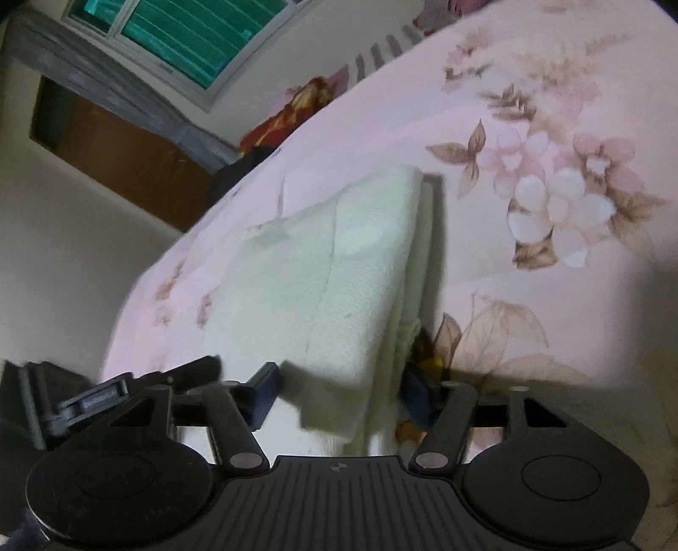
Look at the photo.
What's the camera depth reading for point (128, 317)? I need it in mm. Return JSON. Answer: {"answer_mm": 721}
Tell me how far into the scene point (286, 473) sits, measured from the camera. I need it in mm. Return JSON. Answer: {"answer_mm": 53}
Tell me how far into the scene point (421, 107) sits, measured from the camera. I need it in mm. Return JSON. Answer: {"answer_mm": 211}
What is the true 3D distance from point (128, 317) to point (421, 107)? I need it in mm. Return JSON. Answer: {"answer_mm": 847}
